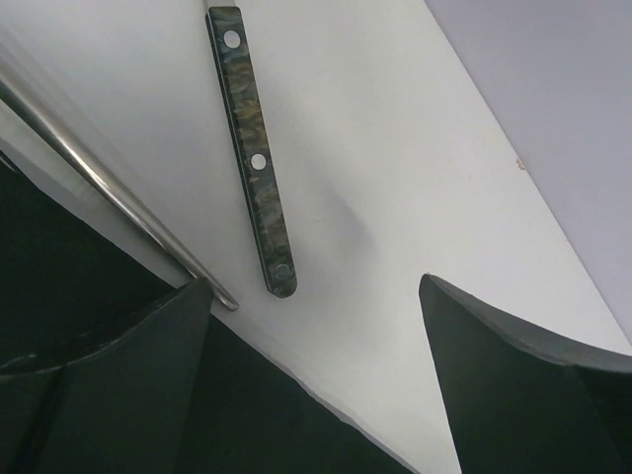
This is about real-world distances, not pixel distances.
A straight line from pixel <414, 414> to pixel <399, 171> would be 13.4 centimeters long.
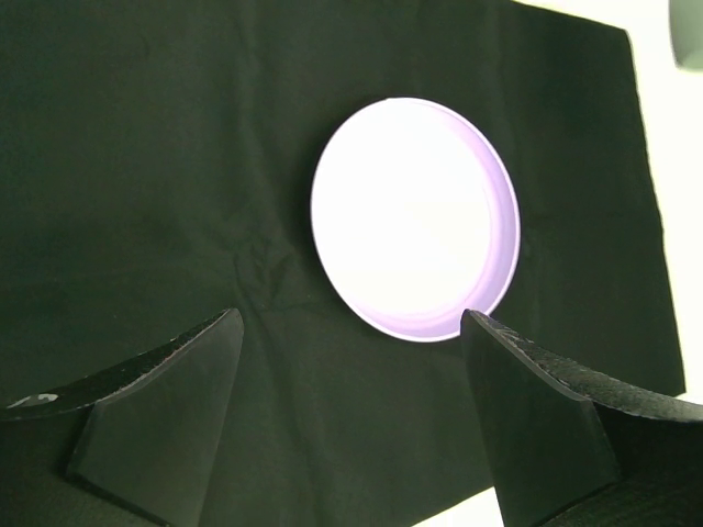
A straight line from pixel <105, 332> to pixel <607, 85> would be 57.1 centimeters long.
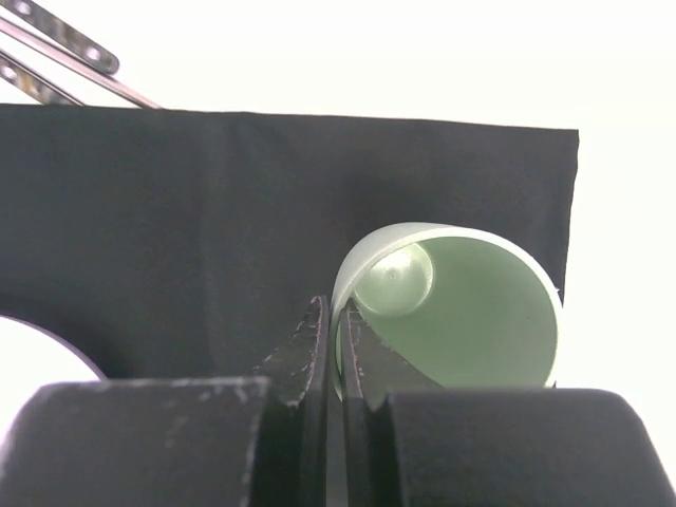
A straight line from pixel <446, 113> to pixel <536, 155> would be 5.9 centimeters long.
